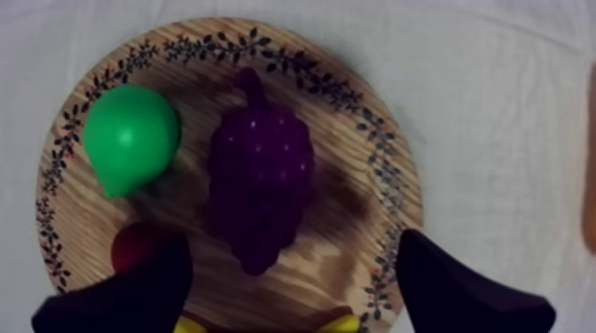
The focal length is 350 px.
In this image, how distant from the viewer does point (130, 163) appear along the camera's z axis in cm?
18.3

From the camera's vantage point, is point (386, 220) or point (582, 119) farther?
point (582, 119)

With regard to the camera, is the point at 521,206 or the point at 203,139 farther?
the point at 521,206

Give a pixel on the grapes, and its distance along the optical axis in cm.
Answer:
(260,181), 18.9 cm

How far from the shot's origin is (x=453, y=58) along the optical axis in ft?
0.802

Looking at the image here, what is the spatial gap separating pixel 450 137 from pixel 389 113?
0.057 meters

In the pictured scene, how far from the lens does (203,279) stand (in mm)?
237

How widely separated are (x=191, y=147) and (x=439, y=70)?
0.193 metres

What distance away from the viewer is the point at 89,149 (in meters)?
0.178

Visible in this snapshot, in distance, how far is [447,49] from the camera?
0.799ft

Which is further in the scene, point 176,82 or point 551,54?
point 551,54

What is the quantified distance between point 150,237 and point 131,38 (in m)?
0.150

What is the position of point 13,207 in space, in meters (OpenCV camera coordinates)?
(-0.263, 0.036, 0.224)

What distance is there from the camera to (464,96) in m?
0.246

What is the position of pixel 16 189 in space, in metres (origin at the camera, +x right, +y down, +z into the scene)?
(-0.257, 0.019, 0.223)

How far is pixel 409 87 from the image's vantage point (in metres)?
0.243

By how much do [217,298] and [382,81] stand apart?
0.660 ft

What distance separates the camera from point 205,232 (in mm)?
236
